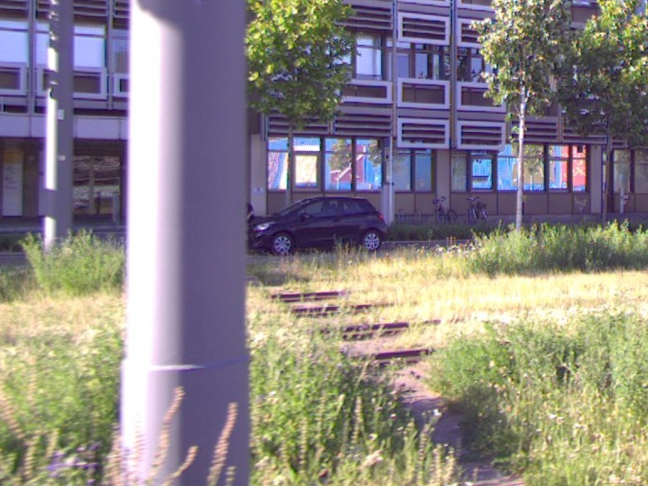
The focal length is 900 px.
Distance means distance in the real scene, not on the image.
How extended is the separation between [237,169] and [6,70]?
34507 millimetres

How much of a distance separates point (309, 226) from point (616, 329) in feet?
64.2

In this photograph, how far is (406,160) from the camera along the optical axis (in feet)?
121

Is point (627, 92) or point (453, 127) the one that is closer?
point (627, 92)

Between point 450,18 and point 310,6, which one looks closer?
point 310,6

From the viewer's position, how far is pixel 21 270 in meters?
13.5

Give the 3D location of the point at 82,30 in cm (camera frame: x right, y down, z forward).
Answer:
(-867, -763, 3586)

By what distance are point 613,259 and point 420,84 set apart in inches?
920

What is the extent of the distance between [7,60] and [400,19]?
14.2m

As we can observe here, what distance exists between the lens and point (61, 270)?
1191 centimetres

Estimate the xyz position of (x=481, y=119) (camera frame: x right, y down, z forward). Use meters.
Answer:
(6.66, -4.99, 37.63)

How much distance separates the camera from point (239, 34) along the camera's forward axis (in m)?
3.01

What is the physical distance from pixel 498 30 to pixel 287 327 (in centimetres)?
1021

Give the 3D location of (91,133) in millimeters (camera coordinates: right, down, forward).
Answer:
(-7670, -3663, 33351)

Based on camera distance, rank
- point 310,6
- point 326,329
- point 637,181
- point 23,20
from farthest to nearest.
point 637,181 > point 23,20 > point 310,6 > point 326,329

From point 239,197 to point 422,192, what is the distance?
34.3 meters

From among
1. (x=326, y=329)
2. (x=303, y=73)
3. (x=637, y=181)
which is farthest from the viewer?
(x=637, y=181)

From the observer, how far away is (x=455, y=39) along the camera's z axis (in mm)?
38071

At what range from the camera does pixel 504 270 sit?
40.9ft

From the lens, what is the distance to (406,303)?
9.72 m

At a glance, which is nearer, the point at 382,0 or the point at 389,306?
the point at 389,306

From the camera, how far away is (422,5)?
36.6m

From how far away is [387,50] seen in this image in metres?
36.7
